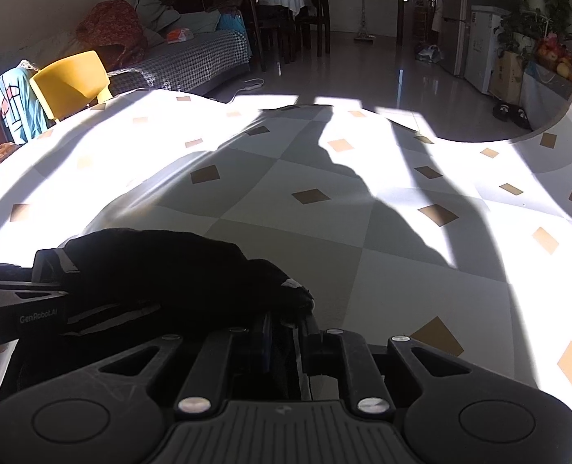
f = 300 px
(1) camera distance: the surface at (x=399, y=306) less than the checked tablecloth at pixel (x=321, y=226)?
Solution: Yes.
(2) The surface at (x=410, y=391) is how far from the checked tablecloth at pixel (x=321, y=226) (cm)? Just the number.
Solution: 28.0
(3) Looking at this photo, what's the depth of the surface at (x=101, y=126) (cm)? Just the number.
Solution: 60.5
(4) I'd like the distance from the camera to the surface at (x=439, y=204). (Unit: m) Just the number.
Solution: 0.374
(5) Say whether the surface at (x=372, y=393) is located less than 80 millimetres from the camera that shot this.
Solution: Yes.
